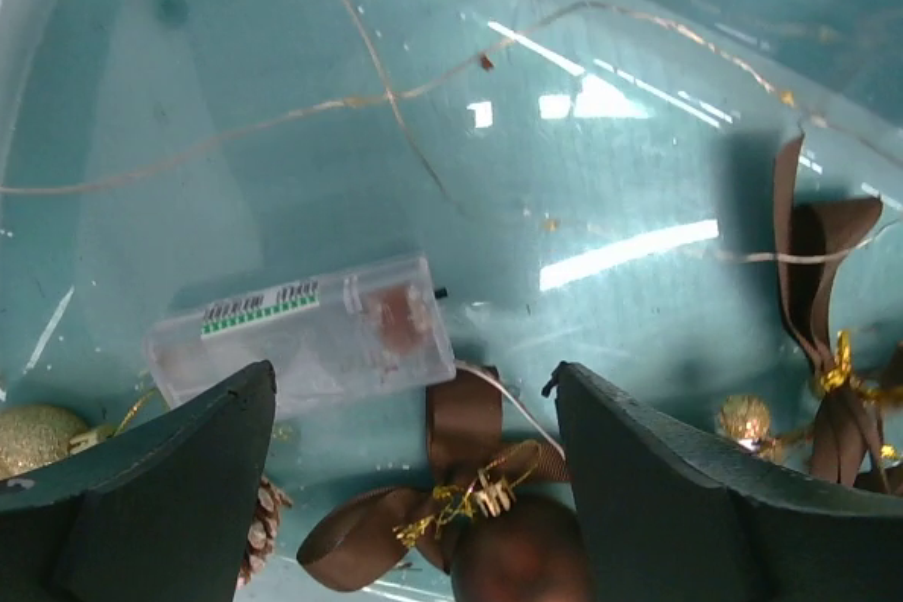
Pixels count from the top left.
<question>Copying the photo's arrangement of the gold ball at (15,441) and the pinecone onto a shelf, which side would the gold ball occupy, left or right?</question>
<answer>left</answer>
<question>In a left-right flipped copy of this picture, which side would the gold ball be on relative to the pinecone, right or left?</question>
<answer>right</answer>
